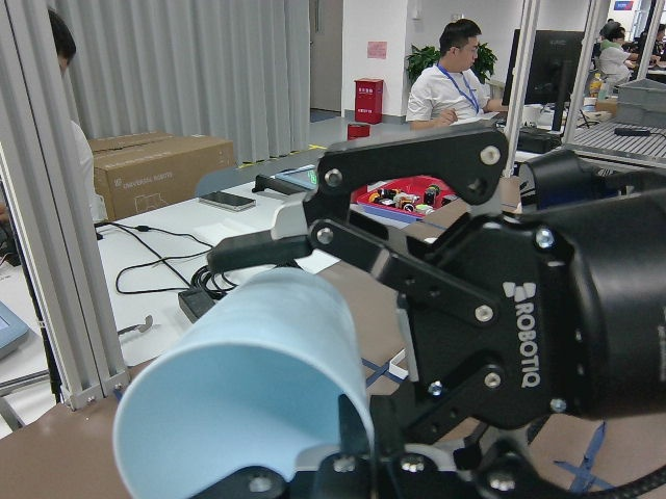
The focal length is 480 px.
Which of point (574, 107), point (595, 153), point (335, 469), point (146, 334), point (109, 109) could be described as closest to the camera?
point (335, 469)

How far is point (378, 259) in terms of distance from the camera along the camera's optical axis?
159 millimetres

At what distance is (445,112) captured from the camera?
2709 mm

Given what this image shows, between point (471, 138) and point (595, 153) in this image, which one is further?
point (595, 153)

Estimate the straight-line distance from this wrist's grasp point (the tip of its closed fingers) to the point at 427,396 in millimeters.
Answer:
27

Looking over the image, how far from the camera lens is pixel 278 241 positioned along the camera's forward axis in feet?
0.55

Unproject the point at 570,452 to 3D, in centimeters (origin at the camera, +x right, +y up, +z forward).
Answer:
(24.3, -20.8, 49.7)

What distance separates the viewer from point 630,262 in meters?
0.14

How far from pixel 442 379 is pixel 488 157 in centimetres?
8.0

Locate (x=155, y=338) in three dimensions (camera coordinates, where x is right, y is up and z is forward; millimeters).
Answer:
(-296, -143, 794)

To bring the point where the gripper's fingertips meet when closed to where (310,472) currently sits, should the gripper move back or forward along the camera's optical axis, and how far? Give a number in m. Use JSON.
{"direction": "back", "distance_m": 0.042}

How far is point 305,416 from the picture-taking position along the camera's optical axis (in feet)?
0.62

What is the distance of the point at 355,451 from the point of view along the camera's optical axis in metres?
0.12

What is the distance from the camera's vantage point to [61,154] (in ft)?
1.46

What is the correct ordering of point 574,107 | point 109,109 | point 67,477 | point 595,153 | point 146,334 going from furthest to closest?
point 109,109, point 574,107, point 595,153, point 146,334, point 67,477

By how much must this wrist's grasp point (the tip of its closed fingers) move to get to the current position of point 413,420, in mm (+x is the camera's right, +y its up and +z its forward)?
(16, -4, 16)

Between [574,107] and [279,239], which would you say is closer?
[279,239]

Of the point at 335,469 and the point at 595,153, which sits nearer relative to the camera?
the point at 335,469

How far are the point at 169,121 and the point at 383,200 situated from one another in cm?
296.2

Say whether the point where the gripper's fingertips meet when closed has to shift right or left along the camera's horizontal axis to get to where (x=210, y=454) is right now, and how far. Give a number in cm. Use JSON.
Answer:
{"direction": "left", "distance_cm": 5.6}

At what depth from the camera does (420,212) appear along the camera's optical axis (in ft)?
4.13

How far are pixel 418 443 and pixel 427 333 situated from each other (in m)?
0.04

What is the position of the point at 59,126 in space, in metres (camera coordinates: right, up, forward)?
(-0.250, 0.114, 0.436)

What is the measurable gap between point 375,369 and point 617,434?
0.905ft

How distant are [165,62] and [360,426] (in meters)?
3.99

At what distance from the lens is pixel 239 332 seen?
0.441 feet

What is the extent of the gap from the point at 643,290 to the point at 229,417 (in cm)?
14.5
